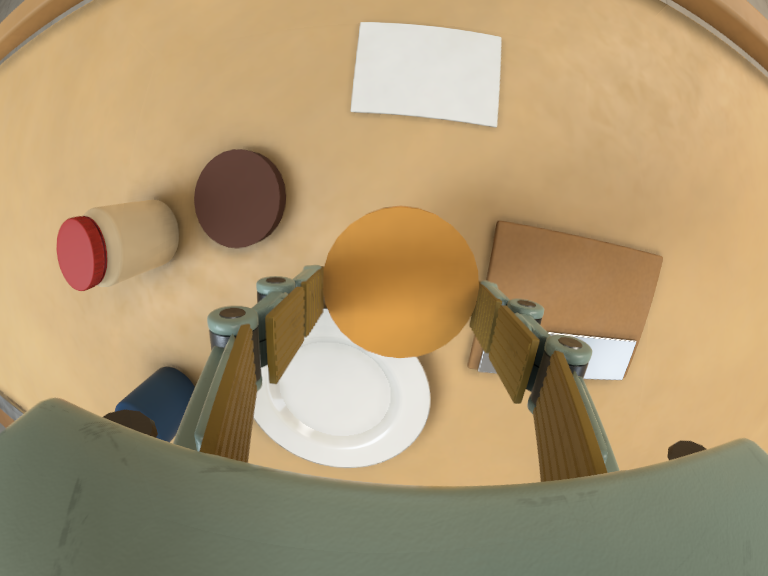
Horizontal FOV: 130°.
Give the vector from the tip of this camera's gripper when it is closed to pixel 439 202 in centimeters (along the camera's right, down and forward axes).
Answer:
(4.3, -9.3, 11.0)

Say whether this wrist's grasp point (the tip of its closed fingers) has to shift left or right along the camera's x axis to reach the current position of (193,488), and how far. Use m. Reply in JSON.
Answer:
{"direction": "left", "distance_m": 0.027}

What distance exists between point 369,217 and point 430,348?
0.095 m

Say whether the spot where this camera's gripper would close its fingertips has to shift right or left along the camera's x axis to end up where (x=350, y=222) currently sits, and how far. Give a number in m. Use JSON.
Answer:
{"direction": "left", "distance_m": 0.042}

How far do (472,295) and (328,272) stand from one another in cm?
9.3

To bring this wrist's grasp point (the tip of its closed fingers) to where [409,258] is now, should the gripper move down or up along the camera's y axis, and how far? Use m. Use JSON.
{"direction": "up", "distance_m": 0.030}

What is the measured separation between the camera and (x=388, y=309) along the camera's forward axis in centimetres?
21.6

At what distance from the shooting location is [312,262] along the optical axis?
335mm

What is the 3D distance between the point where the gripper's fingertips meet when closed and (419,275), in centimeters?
2.5

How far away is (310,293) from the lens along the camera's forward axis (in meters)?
0.184

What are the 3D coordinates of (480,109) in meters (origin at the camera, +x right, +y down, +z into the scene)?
(0.091, -0.168, 0.278)

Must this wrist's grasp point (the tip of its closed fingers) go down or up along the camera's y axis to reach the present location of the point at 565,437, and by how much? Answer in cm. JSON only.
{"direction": "down", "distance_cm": 3.1}

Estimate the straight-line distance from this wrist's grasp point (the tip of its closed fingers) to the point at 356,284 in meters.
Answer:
0.033

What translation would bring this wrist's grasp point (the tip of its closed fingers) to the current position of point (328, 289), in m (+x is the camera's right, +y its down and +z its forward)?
(-0.045, -0.011, 0.015)

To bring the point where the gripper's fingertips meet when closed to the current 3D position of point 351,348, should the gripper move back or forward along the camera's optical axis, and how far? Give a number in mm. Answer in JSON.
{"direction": "forward", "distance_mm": 154}

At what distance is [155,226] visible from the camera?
0.290m

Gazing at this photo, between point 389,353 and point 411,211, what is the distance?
0.311 feet

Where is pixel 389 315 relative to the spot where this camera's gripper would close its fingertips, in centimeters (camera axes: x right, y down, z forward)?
(-0.6, 0.6, 1.7)

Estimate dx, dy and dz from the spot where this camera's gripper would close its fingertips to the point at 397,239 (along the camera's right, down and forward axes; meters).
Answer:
(-0.001, -0.041, 0.003)

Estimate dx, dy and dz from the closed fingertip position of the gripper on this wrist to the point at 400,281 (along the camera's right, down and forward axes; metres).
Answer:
(0.001, -0.016, 0.011)
